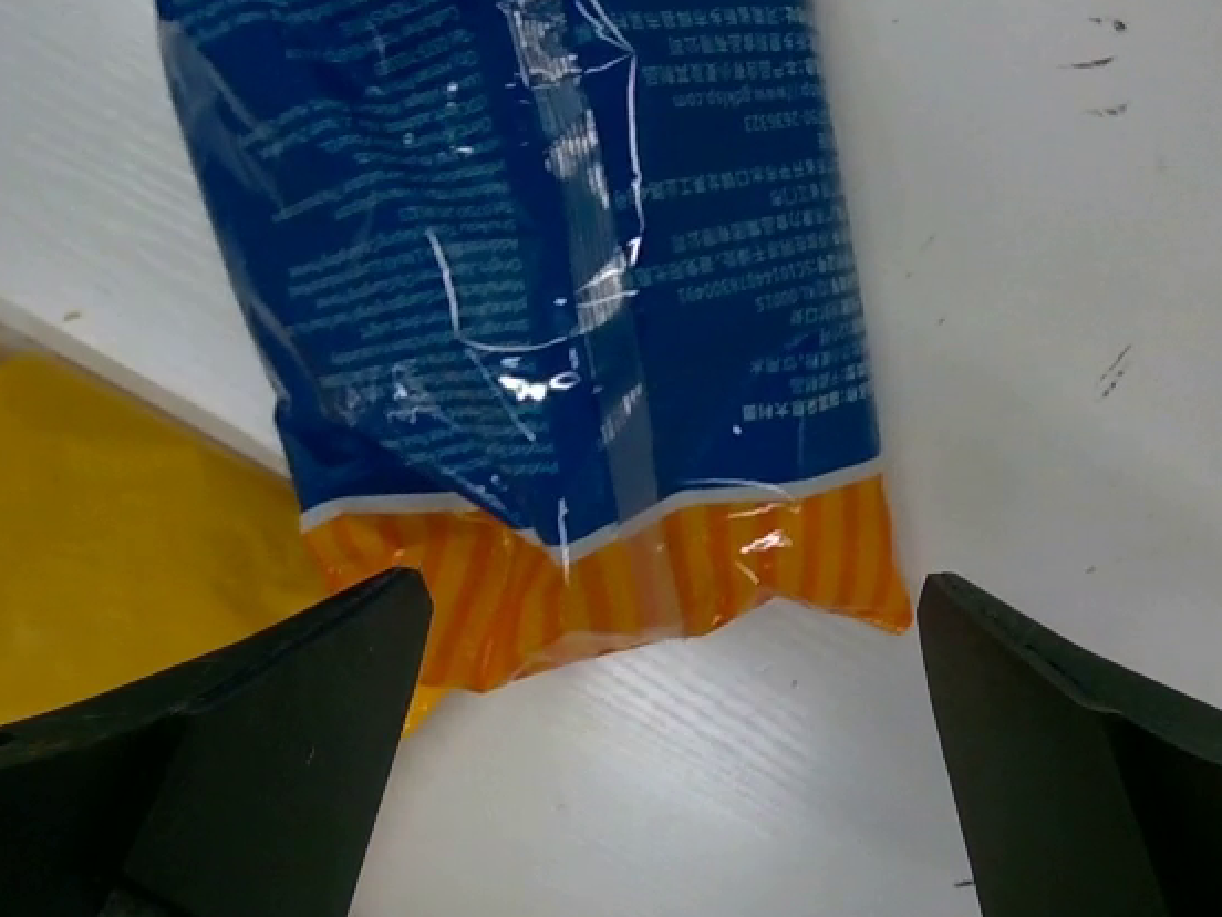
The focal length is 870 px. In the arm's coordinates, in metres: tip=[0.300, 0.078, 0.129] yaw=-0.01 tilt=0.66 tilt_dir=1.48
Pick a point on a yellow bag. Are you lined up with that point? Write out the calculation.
Yellow bag: at (140, 550)
Where the gripper would land if lowered vertically: (665, 504)
Error right in the picture ≈ -0.135 m
Error up in the picture ≈ -0.016 m
Picture right, in the arm's axes = (cos(yaw), sin(yaw)) = (cos(-0.01), sin(-0.01)) = (1.000, -0.010)
Picture up, in the arm's axes = (-sin(yaw), cos(yaw)) = (0.010, 1.000)
Move = error right × picture right + error up × picture up = -0.135 × (1.000, -0.010) + (-0.016) × (0.010, 1.000) = (-0.135, -0.015) m
Target = tip + move = (0.300, 0.078) + (-0.135, -0.015) = (0.165, 0.063) m
Length of the move = √((-0.135)² + (-0.015)²) = 0.136 m
Lined up (within 0.02 m)? 0.136 ≥ 0.02, so no
